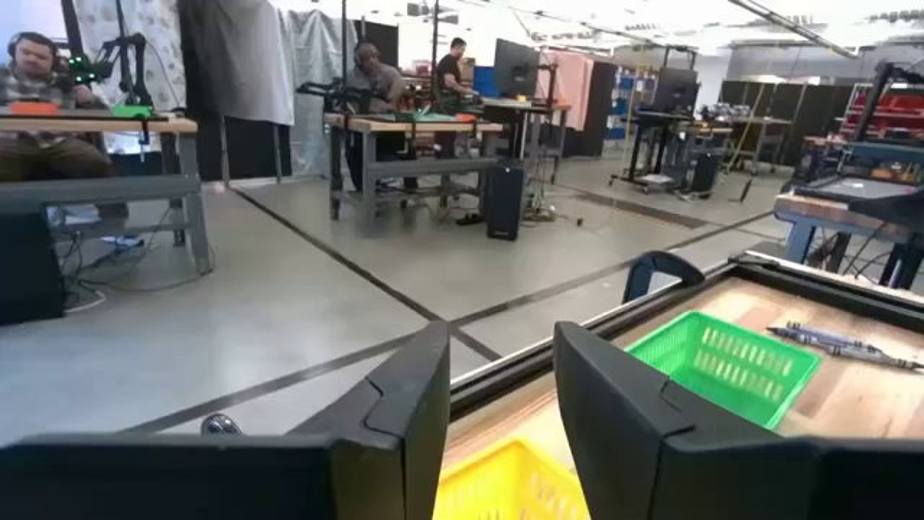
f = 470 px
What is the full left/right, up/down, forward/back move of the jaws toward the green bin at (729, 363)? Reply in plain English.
Measured from the fingertips in the gripper frame, the green bin at (729, 363) lies 24 centimeters to the right, 18 centimeters down and 28 centimeters forward.

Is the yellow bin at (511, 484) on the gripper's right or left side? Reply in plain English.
To line up with the yellow bin at (511, 484), the gripper must shift right.

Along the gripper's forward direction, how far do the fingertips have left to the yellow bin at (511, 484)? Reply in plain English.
Along where the gripper points, the separation between its tips and the yellow bin at (511, 484) is 11 centimeters.

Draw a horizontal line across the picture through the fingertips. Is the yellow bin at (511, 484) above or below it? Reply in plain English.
In the picture, the yellow bin at (511, 484) is below the fingertips.

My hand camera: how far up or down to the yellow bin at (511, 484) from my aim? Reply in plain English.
In the gripper frame, the vertical correction needed to align with the yellow bin at (511, 484) is 15 centimeters down.

